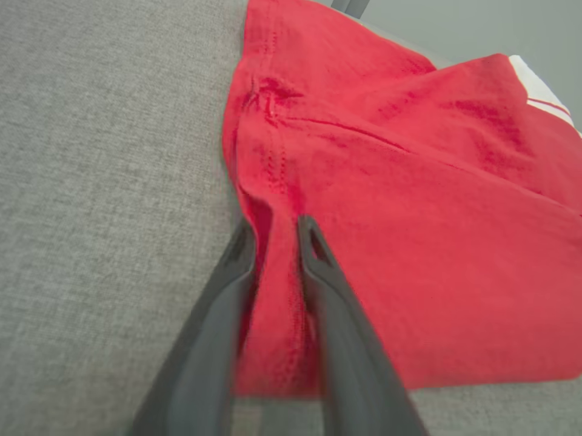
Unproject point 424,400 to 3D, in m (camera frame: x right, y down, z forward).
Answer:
(0.045, 0.062, 0.103)

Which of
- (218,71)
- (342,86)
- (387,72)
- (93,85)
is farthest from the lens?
(387,72)

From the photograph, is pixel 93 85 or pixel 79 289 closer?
pixel 79 289

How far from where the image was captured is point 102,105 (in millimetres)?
109

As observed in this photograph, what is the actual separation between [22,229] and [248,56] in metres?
0.132

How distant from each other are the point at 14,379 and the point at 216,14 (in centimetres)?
20.8

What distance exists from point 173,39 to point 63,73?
0.061 metres

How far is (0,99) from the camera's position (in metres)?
0.094

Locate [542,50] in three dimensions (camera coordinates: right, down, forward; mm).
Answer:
(574, -381, 669)

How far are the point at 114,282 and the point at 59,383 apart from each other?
27 millimetres

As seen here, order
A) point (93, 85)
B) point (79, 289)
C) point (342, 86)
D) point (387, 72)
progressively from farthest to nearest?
1. point (387, 72)
2. point (342, 86)
3. point (93, 85)
4. point (79, 289)

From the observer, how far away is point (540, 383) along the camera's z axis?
0.409ft

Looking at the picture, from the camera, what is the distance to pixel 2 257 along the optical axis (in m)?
0.074

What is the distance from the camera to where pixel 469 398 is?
0.110m

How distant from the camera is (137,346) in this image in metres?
0.078

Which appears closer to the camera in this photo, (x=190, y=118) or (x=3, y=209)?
(x=3, y=209)

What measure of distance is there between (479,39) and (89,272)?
84.7 cm

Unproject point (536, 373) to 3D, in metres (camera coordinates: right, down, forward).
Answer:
(0.097, 0.061, 0.120)

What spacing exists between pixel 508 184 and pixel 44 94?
22.2 cm

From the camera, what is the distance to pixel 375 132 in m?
0.141

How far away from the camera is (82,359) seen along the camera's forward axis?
0.072 meters

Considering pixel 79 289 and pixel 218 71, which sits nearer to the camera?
pixel 79 289

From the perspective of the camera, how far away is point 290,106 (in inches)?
5.41
